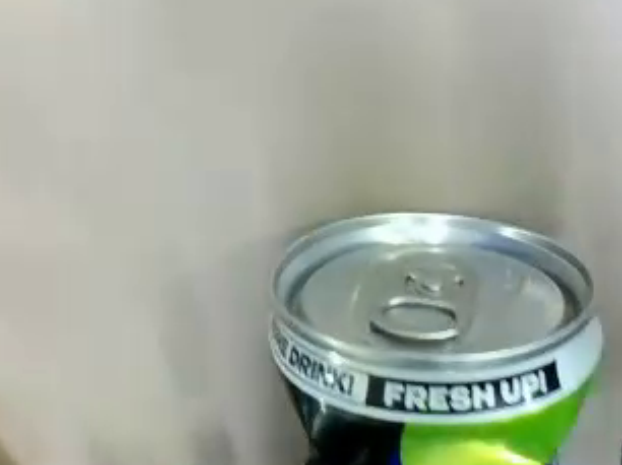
Find the distance between pixel (x=509, y=301) and the camera. (Unit: cm) A rough figure will do.
11 cm.
In this image, is pixel (x=92, y=405) over 40 cm away from the camera?
No.
Along the viewing direction, how far away is pixel (x=66, y=242), in cm? A rough figure will do.
16 cm.
